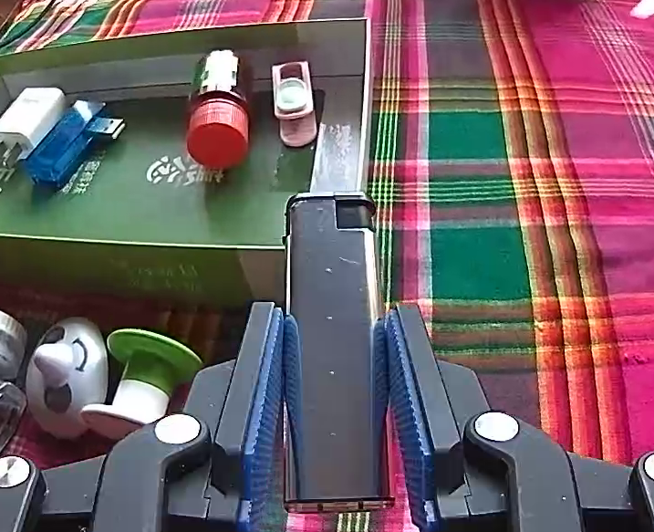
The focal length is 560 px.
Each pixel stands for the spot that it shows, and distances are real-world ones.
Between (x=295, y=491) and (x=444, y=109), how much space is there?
21.1cm

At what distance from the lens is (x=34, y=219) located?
24.6 centimetres

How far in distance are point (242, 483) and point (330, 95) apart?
0.763 ft

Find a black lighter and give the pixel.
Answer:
[333, 344]

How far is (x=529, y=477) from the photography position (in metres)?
0.072

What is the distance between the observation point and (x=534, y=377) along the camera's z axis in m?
0.177

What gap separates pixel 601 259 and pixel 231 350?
0.473ft

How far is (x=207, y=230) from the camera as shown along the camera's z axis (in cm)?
23.1

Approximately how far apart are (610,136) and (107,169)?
0.249 meters

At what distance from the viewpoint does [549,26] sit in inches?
12.13

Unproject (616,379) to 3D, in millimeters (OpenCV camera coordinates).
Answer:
(98, 42, 172)

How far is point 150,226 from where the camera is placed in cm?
23.6

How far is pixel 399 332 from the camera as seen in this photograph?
0.112 m

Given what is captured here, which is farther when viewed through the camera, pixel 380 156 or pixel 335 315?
pixel 380 156

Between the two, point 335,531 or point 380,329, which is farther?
point 335,531

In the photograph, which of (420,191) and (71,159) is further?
(71,159)

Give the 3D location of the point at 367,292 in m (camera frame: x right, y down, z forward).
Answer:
(0.009, 0.006, 0.126)

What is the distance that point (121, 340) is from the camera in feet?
0.559
